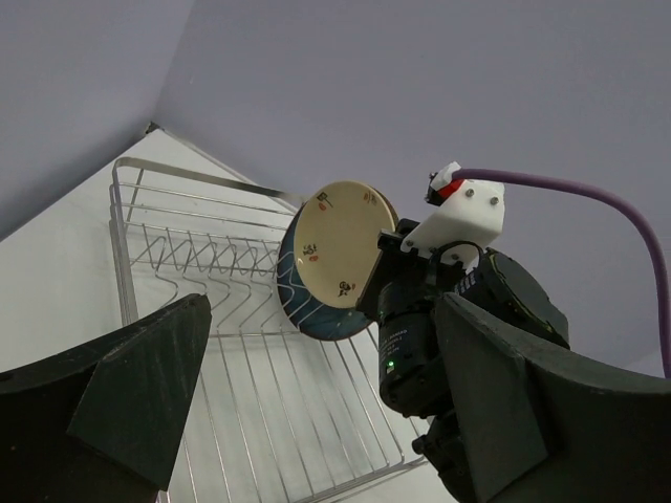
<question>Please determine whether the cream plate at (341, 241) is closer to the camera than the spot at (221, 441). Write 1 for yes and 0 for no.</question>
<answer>0</answer>
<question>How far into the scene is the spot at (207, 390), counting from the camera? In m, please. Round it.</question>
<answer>Approximately 0.45 m.</answer>
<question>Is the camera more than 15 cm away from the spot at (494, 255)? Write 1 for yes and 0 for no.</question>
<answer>1</answer>
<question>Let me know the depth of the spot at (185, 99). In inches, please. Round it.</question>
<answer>It's 29 in away.</answer>
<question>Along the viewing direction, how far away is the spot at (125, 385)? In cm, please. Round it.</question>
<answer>I'd say 9 cm.</answer>
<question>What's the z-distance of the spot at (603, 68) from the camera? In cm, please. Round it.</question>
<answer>Looks like 61 cm.</answer>
